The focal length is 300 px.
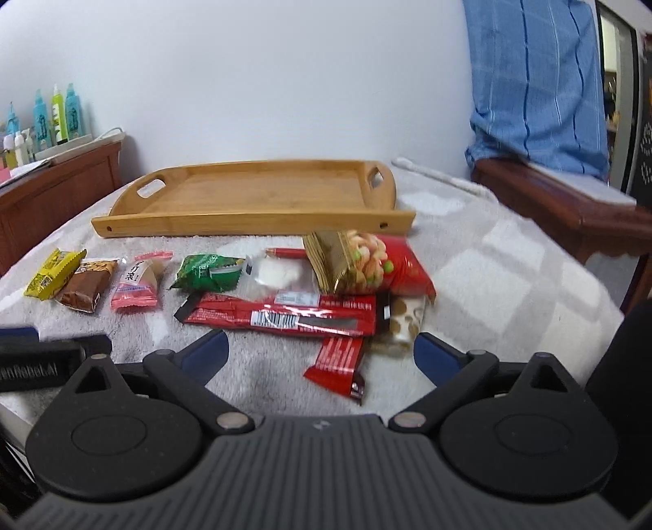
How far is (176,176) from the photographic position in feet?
1.540

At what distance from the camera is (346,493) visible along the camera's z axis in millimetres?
37

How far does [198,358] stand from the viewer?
0.326 ft

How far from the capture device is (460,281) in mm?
246

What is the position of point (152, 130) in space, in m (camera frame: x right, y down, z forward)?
(-0.479, -0.364, 0.703)

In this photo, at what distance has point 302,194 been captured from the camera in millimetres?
394

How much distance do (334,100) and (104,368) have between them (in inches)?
29.60

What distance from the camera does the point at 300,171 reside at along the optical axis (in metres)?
0.503

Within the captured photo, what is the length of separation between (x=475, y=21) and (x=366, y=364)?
78.5 centimetres

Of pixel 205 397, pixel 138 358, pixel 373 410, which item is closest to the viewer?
pixel 205 397

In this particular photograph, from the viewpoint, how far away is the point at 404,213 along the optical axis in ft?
0.949

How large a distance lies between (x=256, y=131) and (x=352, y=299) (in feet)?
2.160

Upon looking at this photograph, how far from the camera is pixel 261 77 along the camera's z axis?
647 mm

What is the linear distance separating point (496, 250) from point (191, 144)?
0.763 meters

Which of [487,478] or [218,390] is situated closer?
[487,478]

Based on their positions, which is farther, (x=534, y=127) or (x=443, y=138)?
(x=443, y=138)

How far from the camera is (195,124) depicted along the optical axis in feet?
2.307

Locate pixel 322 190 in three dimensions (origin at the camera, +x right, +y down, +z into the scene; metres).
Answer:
(-0.001, -0.094, 0.408)

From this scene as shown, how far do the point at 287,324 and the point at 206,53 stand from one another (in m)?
0.756

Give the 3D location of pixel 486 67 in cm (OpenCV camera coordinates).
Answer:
(39.1, -45.9, 53.8)

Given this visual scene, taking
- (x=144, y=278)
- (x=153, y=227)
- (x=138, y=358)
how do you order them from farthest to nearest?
(x=153, y=227), (x=144, y=278), (x=138, y=358)

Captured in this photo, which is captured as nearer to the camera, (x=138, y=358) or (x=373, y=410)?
(x=373, y=410)

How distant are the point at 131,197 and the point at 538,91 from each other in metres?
0.907
